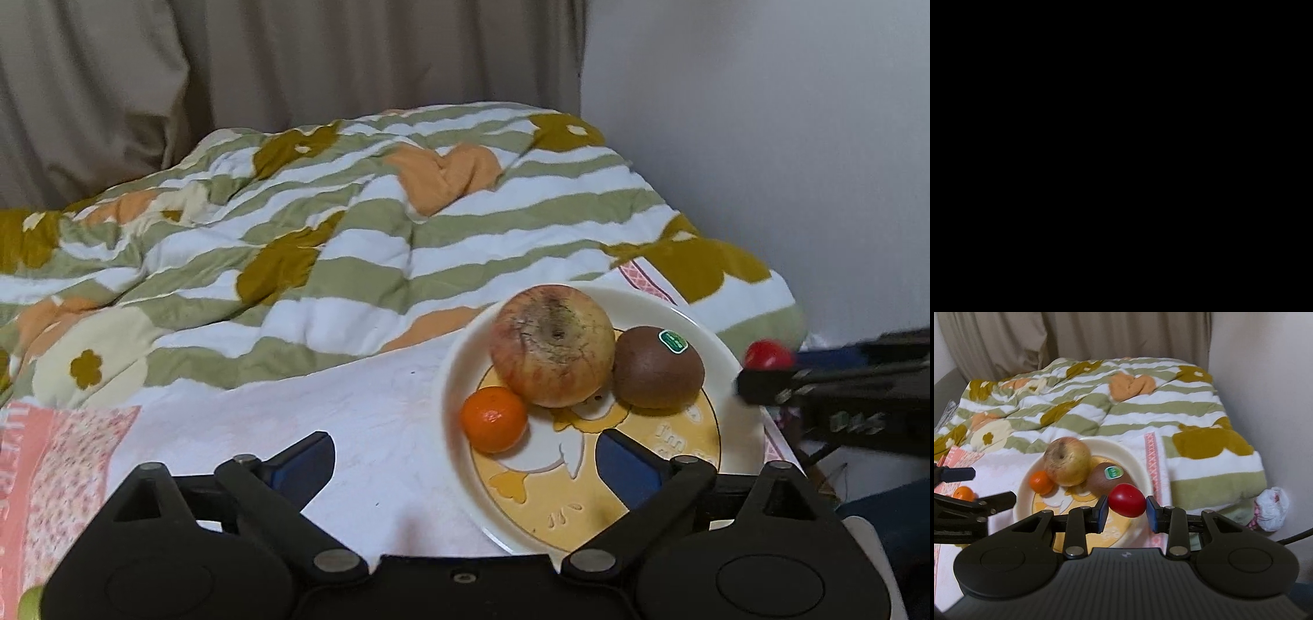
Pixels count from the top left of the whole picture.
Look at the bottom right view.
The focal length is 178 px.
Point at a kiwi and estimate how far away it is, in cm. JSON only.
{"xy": [1110, 476], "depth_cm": 22.2}
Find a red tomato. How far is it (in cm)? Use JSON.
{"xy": [1127, 503], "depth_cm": 13.4}
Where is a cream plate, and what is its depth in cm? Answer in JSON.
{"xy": [1131, 459], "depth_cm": 25.9}
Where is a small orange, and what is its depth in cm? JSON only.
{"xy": [1041, 482], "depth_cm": 24.3}
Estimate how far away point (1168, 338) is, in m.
1.051
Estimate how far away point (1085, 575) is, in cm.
4.4
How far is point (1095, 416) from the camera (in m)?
0.651
